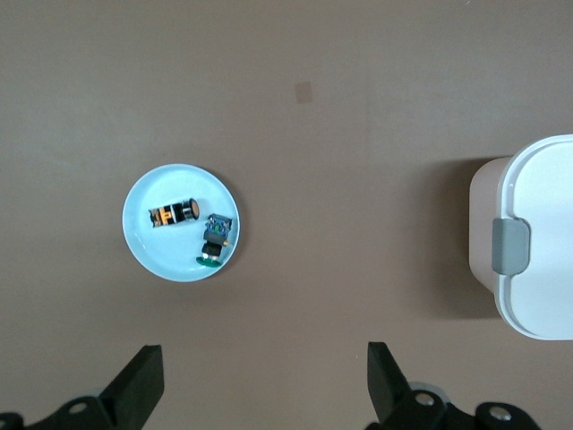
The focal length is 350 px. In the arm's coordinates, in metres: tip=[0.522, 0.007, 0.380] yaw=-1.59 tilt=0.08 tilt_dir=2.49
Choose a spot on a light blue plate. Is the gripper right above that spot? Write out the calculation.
Light blue plate: pixel (166, 250)
Spot straight below the gripper: (295, 219)
Offset right in the picture ≈ -0.211 m
Offset up in the picture ≈ -0.046 m
Picture right, in the arm's axes = (cos(yaw), sin(yaw)) = (cos(-1.59), sin(-1.59)) = (-0.019, -1.000)
Picture up, in the arm's axes = (-sin(yaw), cos(yaw)) = (1.000, -0.019)
Move = offset right · picture right + offset up · picture up = -0.211 · (-0.019, -1.000) + (-0.046) · (1.000, -0.019) = (-0.042, 0.212) m
Target = tip + move = (0.522, 0.007) + (-0.042, 0.212) = (0.480, 0.219) m
Distance to move = √((-0.042)² + 0.212²) = 0.216 m
Lined up (within 0.02 m)? 0.216 ≥ 0.02, so no
